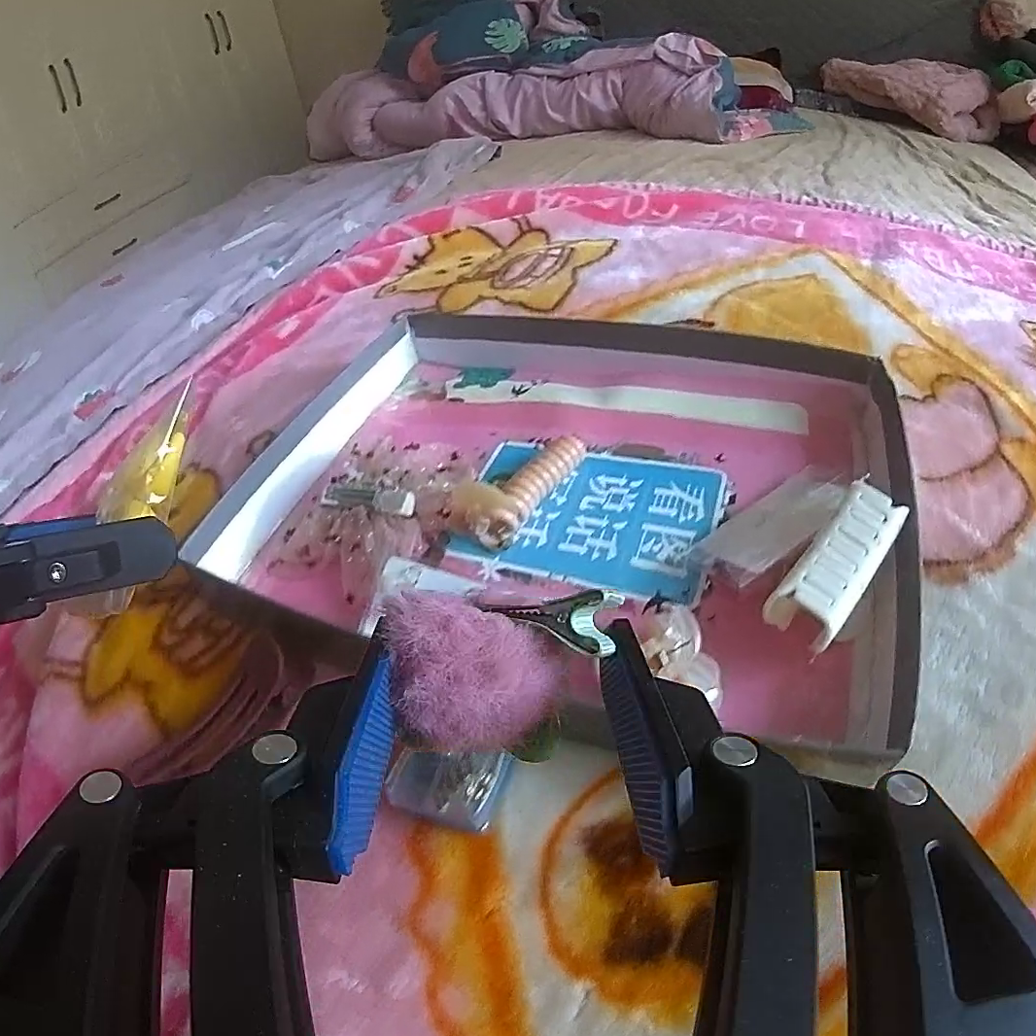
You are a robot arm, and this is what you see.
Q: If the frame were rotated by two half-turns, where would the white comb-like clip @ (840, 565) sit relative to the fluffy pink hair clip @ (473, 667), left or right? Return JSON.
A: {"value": "right"}
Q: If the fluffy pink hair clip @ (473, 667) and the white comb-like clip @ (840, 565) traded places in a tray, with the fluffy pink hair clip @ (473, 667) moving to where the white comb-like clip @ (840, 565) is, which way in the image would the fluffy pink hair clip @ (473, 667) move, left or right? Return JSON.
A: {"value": "right"}
